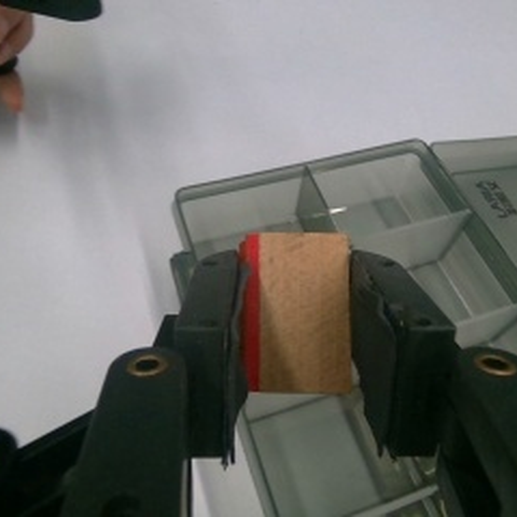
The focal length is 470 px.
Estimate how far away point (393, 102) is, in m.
0.317
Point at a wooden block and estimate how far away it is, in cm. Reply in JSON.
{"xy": [296, 332], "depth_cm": 9.0}
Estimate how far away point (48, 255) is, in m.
0.239
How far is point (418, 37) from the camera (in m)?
0.359
